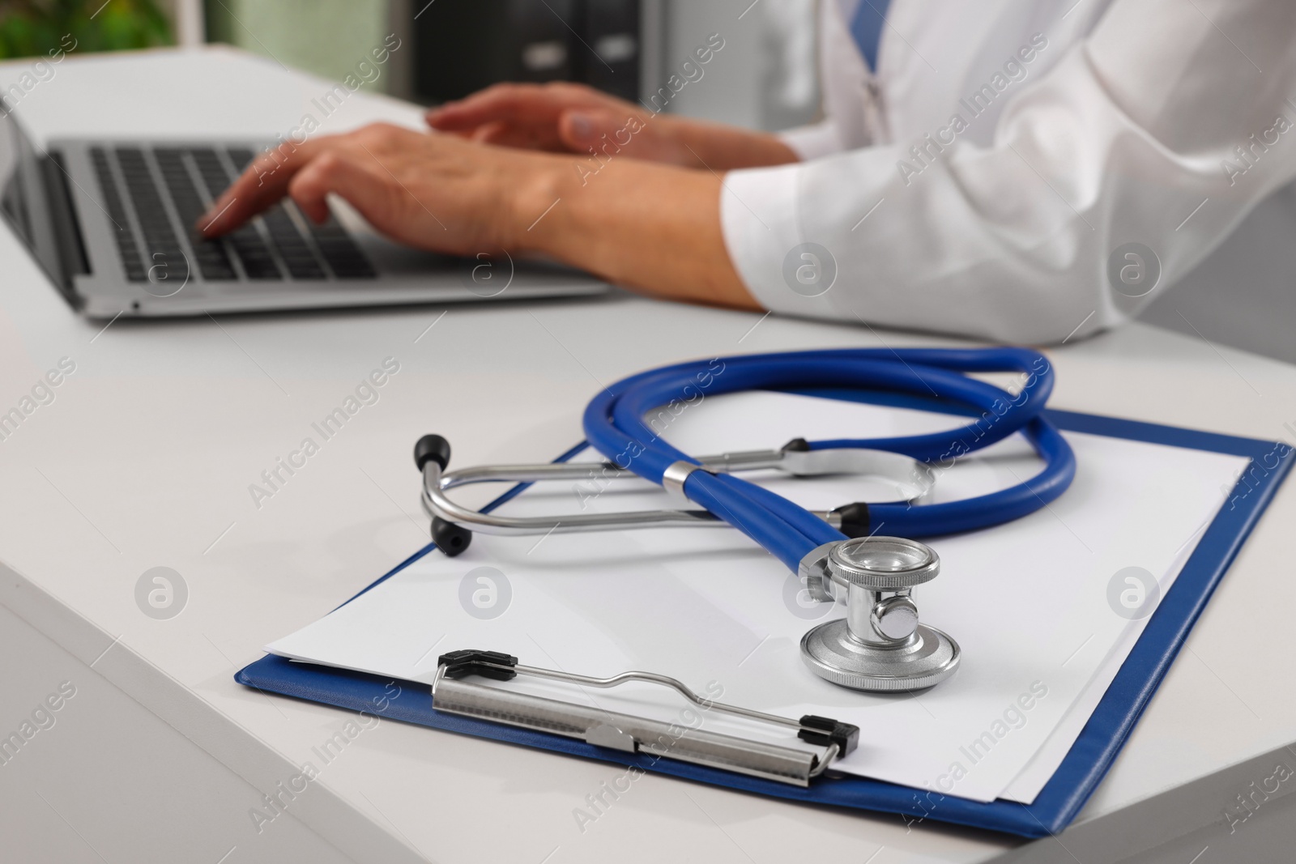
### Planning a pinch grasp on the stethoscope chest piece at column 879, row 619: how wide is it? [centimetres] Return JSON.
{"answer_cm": 4.2}

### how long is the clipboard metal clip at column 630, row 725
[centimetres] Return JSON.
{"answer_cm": 10.8}

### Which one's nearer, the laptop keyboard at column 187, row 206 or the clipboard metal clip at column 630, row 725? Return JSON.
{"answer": "clipboard metal clip"}

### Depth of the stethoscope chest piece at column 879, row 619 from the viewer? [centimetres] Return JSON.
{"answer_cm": 48.1}

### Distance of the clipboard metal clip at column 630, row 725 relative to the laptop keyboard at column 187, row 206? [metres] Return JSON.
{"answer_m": 0.549}

